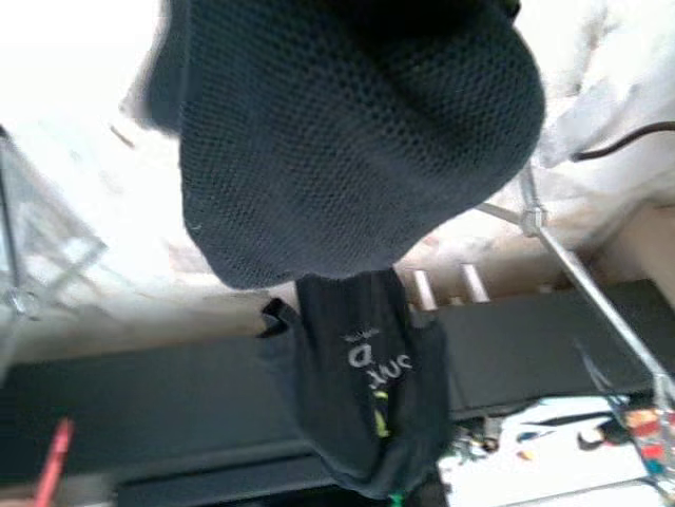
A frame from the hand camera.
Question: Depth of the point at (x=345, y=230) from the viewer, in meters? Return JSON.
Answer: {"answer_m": 0.081}

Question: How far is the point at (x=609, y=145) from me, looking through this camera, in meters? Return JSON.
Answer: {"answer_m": 1.168}

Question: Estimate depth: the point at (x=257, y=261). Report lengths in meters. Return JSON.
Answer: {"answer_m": 0.096}

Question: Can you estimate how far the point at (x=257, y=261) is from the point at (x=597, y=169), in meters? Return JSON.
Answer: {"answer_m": 1.423}

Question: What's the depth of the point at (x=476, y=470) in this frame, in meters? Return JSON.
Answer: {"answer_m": 1.435}

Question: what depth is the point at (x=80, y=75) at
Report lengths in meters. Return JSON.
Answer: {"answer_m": 0.803}

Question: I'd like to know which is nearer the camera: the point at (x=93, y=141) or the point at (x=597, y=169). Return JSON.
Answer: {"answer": "point at (x=93, y=141)"}

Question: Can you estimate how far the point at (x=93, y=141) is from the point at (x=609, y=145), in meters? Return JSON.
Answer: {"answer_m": 1.323}

